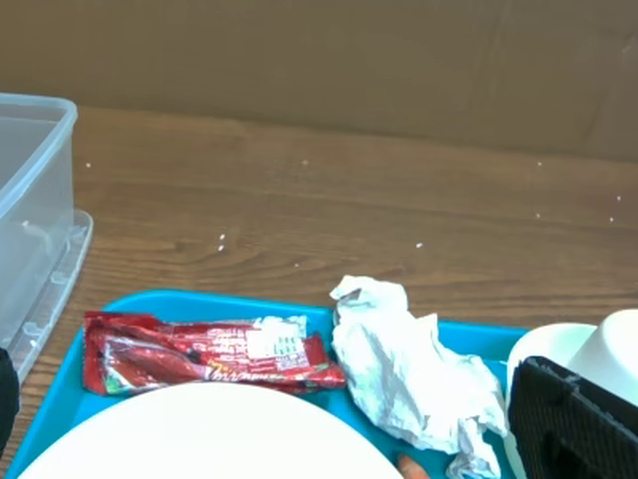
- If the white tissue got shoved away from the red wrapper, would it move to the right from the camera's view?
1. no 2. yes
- 2. yes
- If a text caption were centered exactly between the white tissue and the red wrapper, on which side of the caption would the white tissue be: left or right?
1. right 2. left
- 1. right
